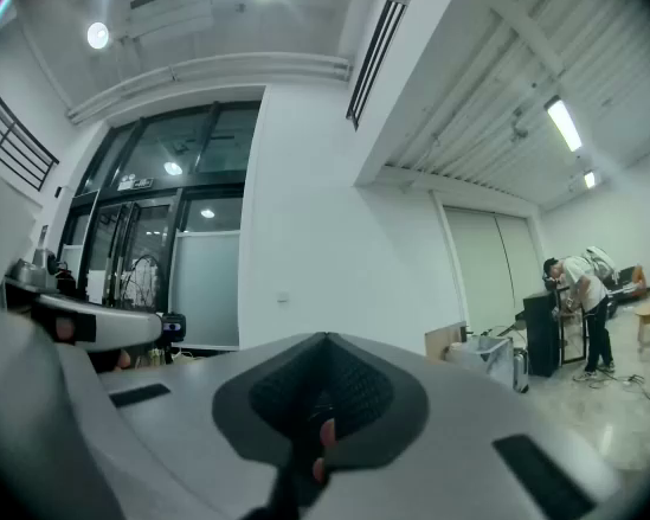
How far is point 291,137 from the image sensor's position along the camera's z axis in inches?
74.64

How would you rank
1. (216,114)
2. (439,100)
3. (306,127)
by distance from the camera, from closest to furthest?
1. (439,100)
2. (306,127)
3. (216,114)

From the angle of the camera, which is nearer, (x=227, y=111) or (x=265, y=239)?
(x=265, y=239)

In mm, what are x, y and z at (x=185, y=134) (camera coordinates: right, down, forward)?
(-2333, -2028, 2097)

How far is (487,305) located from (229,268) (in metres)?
3.368

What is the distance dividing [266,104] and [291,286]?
8.459 feet

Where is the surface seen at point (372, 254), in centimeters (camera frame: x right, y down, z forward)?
(46.1, -5.5, 170.0)

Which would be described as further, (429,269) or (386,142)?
(429,269)

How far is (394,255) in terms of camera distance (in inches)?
68.50

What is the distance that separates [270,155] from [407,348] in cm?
248.7

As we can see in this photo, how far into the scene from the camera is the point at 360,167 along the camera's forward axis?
1613mm

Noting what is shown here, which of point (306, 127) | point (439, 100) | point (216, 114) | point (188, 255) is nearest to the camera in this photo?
point (439, 100)

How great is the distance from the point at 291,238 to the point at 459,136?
2.071 m

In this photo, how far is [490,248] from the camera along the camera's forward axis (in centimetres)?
222.5

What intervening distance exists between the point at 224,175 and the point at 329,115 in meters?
1.696

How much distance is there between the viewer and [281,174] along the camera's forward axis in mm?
1745

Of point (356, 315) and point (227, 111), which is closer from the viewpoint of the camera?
point (356, 315)

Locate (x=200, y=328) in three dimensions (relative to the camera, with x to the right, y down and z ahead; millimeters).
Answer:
(-1268, 717, 1572)

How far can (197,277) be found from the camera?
5.528 feet

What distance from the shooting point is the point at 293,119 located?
1.987m

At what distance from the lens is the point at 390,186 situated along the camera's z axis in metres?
1.952

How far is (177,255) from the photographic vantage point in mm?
1694

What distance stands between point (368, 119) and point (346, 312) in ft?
5.726
